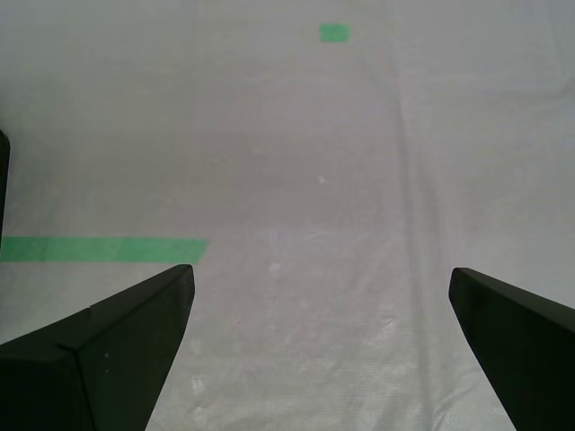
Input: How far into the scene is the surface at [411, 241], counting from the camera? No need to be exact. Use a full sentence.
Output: The surface at [411, 241] sits 29 cm from the camera.
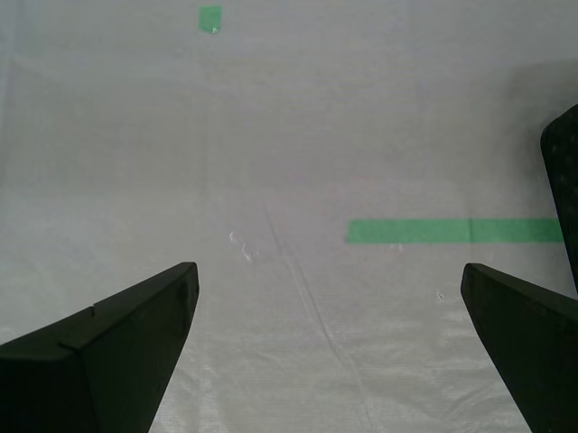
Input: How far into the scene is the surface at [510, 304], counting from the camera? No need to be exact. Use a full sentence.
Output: The surface at [510, 304] sits 8 cm from the camera.
